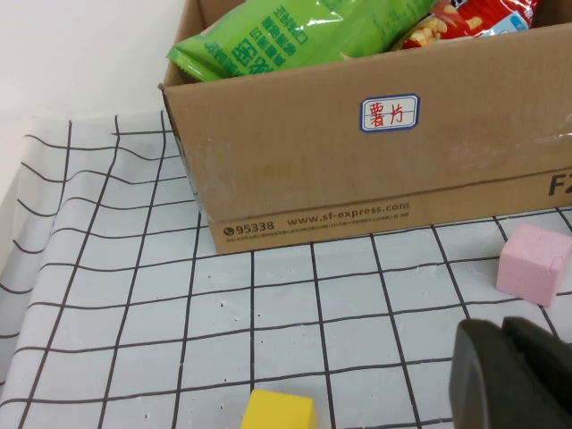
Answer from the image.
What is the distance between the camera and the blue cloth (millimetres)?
blue cloth not visible
Please report the distance between the lens and pixel x=334, y=263. Measure in millimetres.
418
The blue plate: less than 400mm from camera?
blue plate not found
